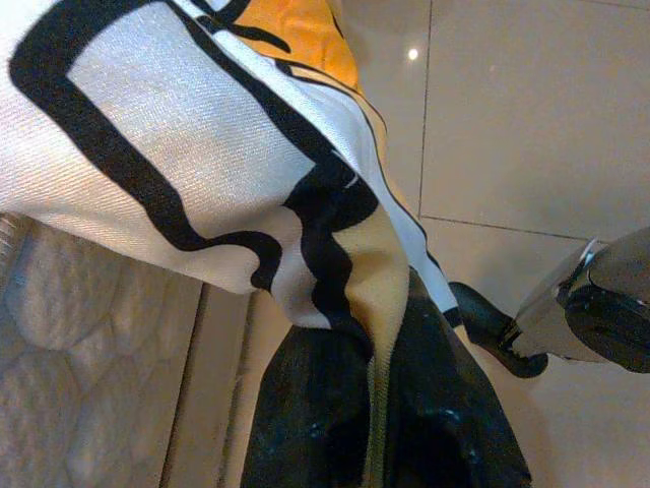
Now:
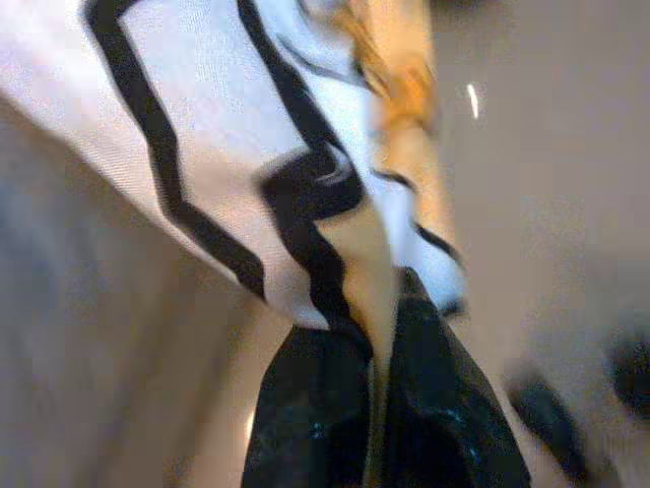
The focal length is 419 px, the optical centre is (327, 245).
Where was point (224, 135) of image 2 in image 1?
moved
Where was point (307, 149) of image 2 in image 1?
moved
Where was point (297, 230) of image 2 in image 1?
moved
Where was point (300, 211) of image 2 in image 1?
moved
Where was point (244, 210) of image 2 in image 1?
moved
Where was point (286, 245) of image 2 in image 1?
moved
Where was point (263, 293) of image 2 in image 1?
on the gripper
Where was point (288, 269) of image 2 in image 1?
moved
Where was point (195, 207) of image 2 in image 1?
moved
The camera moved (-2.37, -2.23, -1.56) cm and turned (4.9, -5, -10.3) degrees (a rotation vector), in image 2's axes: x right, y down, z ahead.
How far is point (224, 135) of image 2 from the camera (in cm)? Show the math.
Match in image 1: it moved, so can't triangulate
Estimated depth ≈ 7.0 cm
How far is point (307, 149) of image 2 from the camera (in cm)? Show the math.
Match in image 1: it moved, so can't triangulate
Estimated depth ≈ 7.1 cm
